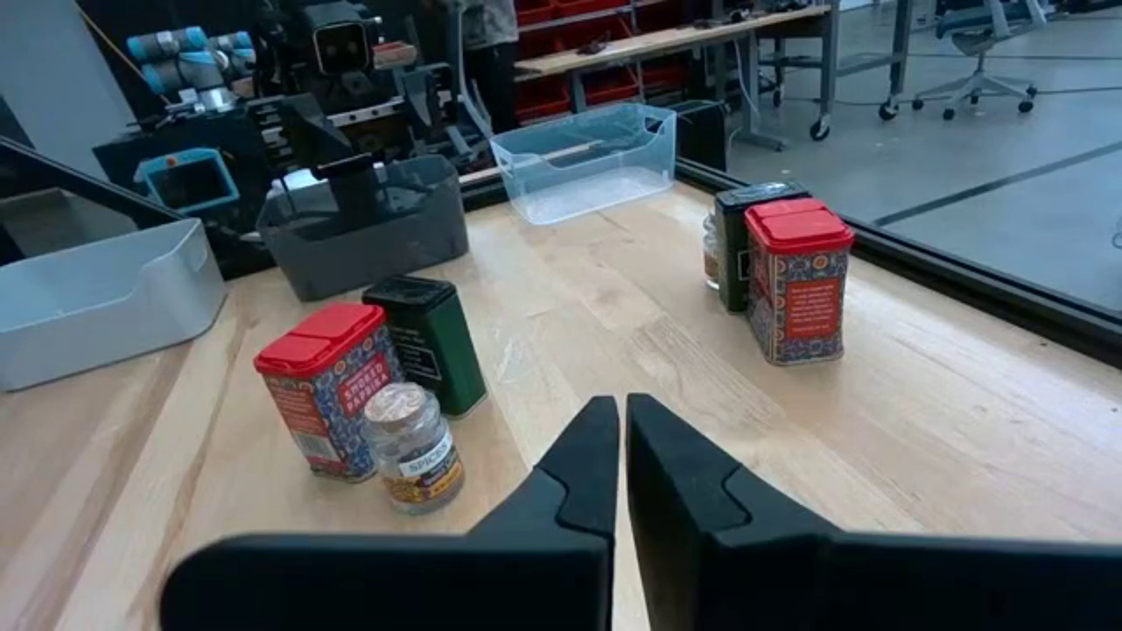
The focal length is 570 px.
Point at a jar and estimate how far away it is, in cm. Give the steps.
Pixel: (407, 426)
Endpoints: (391, 385), (434, 509)
Size in pixels = sqrt((434 - 391)**2 + (509 - 385)**2) = 131 px
Real size ~ 6.8 cm
Distance = focal length * real size / size in pixels = 570 * 6.8 / 131 = 29.6 cm
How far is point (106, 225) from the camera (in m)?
0.627
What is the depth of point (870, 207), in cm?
257.1
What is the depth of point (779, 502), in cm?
6.5
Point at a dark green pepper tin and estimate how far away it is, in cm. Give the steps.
Pixel: (418, 300)
Endpoints: (398, 275), (474, 406)
Size in pixels = sqrt((474 - 398)**2 + (406 - 275)**2) = 151 px
Real size ~ 9.3 cm
Distance = focal length * real size / size in pixels = 570 * 9.3 / 151 = 35.1 cm
